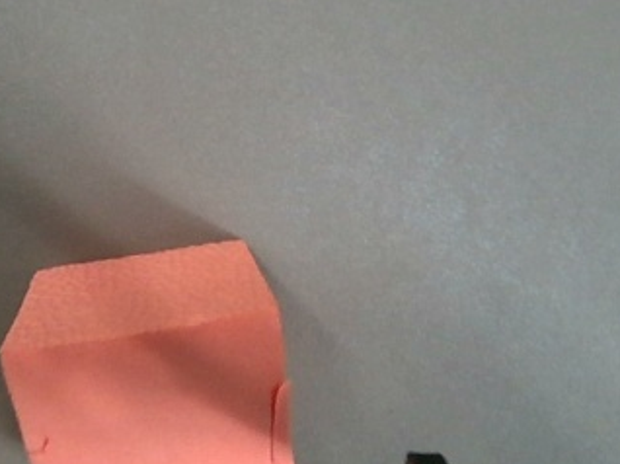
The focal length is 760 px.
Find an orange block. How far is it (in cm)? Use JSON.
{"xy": [143, 361], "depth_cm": 15.7}
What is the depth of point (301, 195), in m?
0.213
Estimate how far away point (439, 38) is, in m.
0.208
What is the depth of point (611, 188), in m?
0.222
